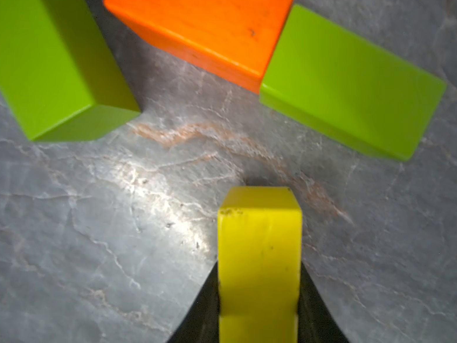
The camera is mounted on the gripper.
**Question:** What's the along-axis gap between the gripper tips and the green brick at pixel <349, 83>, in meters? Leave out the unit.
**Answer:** 0.011

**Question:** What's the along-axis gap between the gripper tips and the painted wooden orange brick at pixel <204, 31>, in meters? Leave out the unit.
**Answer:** 0.016

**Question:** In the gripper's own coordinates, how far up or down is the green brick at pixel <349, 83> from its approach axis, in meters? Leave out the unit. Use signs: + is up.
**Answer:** 0.080

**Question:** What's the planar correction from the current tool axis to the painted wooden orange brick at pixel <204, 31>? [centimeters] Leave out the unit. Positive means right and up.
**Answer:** [-1.8, 9.5]

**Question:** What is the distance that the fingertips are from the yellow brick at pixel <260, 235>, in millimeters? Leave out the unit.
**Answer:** 40

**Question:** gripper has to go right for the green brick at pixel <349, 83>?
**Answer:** yes

